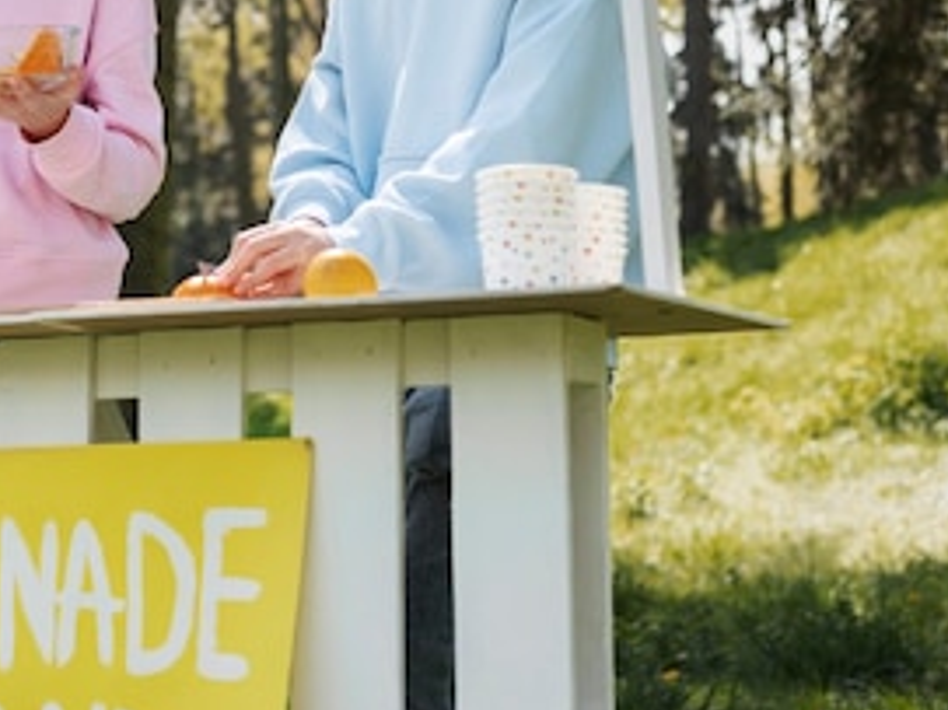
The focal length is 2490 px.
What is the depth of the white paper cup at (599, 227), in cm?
262.7
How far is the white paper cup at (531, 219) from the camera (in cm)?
254.7
